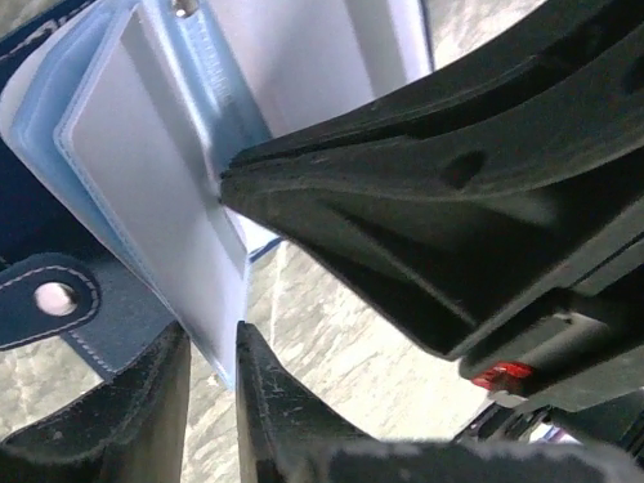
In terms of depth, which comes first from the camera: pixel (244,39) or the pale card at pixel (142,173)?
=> the pale card at pixel (142,173)
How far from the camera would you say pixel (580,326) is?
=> approximately 11.5 cm
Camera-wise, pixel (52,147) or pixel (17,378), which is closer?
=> pixel (52,147)
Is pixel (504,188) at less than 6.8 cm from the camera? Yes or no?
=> no
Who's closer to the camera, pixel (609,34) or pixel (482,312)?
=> pixel (609,34)
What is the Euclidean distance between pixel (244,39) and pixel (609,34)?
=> approximately 8.4 cm
